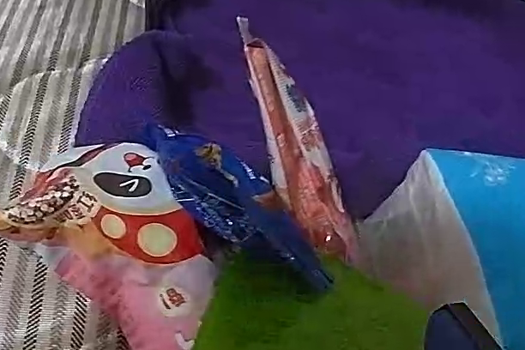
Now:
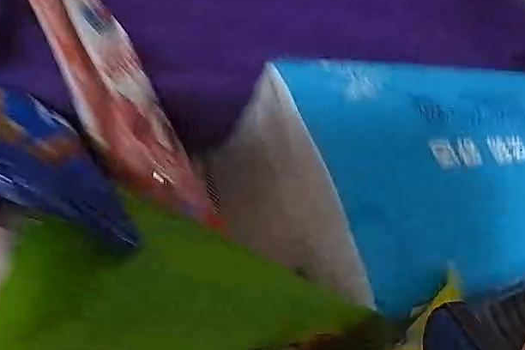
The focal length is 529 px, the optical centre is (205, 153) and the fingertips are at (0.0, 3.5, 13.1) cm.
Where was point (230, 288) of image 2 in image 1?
[399, 324]
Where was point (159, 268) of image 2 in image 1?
[343, 306]
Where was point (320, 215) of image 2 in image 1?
[459, 276]
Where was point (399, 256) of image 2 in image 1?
[522, 315]
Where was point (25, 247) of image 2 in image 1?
[226, 280]
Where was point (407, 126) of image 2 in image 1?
out of view
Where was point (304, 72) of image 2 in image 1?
[453, 160]
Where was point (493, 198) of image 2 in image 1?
out of view
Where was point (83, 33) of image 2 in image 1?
[288, 109]
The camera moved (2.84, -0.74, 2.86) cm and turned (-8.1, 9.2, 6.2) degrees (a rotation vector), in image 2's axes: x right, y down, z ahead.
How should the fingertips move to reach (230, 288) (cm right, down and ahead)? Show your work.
In image 1: (399, 324)
Lens distortion: too large to triangulate
Estimated depth ≈ 11.3 cm
Right of the camera = (x - centre x) · depth / focal length = (230 - 205) · 11.3 / 529 = 0.5 cm
Down from the camera = (y - centre y) · depth / focal length = (288 - 153) · 11.3 / 529 = 2.9 cm
From the fingertips = (right, down, depth) - fingertips = (0.5, 2.9, 11.3) - (0.0, 3.5, 13.1) = (0.5, -0.6, -1.8) cm
Is that point where the fingertips would close? yes
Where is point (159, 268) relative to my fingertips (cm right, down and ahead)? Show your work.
In image 1: (343, 306)
Lens distortion: too large to triangulate
Estimated depth ≈ 11.4 cm
Right of the camera = (x - centre x) · depth / focal length = (159 - 205) · 11.4 / 529 = -1.0 cm
Down from the camera = (y - centre y) · depth / focal length = (268 - 153) · 11.4 / 529 = 2.5 cm
From the fingertips = (right, down, depth) - fingertips = (-1.0, 2.5, 11.4) - (0.0, 3.5, 13.1) = (-1.0, -1.0, -1.7) cm
Is that point where the fingertips would close? maybe
